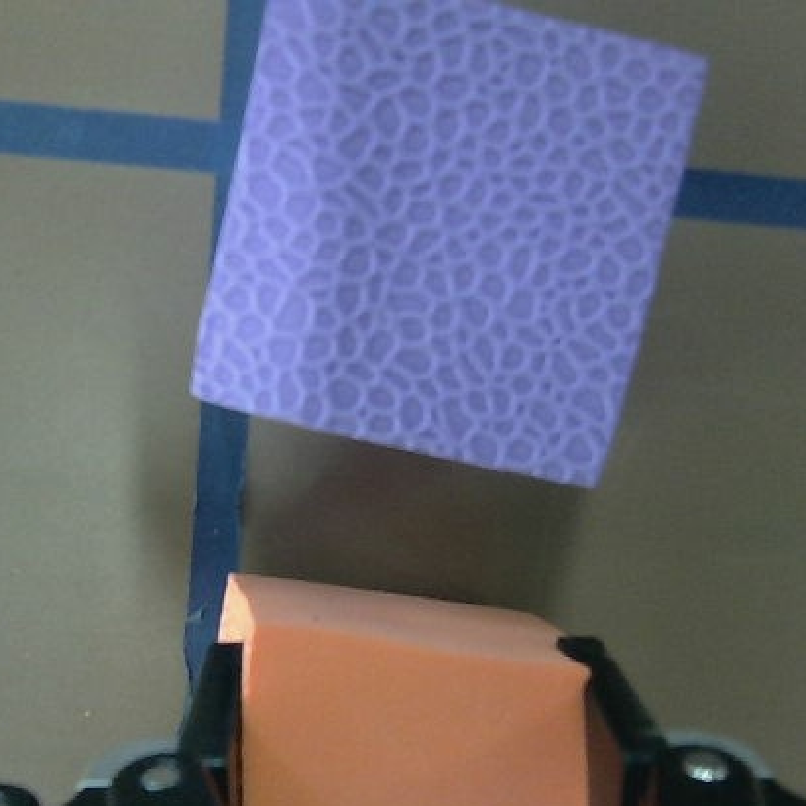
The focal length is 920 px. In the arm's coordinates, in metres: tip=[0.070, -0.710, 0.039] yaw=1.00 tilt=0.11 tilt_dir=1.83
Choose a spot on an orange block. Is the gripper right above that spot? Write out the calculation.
Orange block: pixel (417, 787)
Going straight down, the gripper lands at: (406, 692)
Error right in the image ≈ -0.001 m
Error up in the image ≈ -0.004 m
Image right, in the arm's axes = (cos(yaw), sin(yaw)) = (cos(1.00), sin(1.00)) = (0.540, 0.841)
Image up, in the arm's axes = (-sin(yaw), cos(yaw)) = (-0.841, 0.540)
Move = error right * image right + error up * image up = -0.001 * (0.540, 0.841) + (-0.004) * (-0.841, 0.540) = (0.003, -0.003) m
Target = tip + move = (0.070, -0.710) + (0.003, -0.003) = (0.073, -0.713) m
Length of the move = sqrt(0.003^2 + (-0.003)^2) = 0.004 m
Lined up (within 0.02 m)? 0.004 < 0.02, so yes
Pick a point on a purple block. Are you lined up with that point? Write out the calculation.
Purple block: pixel (457, 175)
Going straight down, the gripper lands at: (406, 692)
Error right in the image ≈ 0.004 m
Error up in the image ≈ 0.081 m
Image right, in the arm's axes = (cos(yaw), sin(yaw)) = (cos(1.00), sin(1.00)) = (0.540, 0.841)
Image up, in the arm's axes = (-sin(yaw), cos(yaw)) = (-0.841, 0.540)
Move = error right * image right + error up * image up = 0.004 * (0.540, 0.841) + 0.081 * (-0.841, 0.540) = (-0.066, 0.047) m
Target = tip + move = (0.070, -0.710) + (-0.066, 0.047) = (0.004, -0.663) m
Length of the move = sqrt((-0.066)^2 + 0.047^2) = 0.081 m
Lined up (within 0.02 m)? 0.081 >= 0.02, so no
